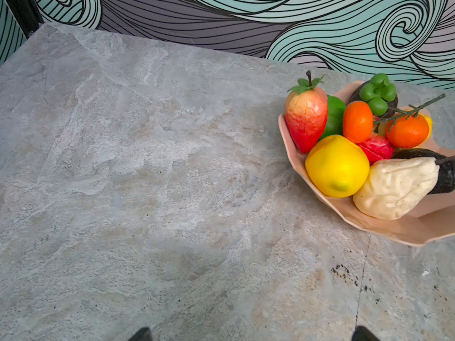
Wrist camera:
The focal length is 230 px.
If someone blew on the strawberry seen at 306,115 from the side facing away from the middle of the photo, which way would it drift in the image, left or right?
left
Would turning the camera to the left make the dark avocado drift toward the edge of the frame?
yes
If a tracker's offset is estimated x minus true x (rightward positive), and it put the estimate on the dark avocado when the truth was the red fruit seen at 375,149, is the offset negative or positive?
positive
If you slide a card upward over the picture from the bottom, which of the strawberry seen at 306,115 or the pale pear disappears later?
the strawberry
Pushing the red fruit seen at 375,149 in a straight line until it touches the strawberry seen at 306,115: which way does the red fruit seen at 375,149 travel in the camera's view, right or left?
left
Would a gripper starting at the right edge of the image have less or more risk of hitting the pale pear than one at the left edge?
more
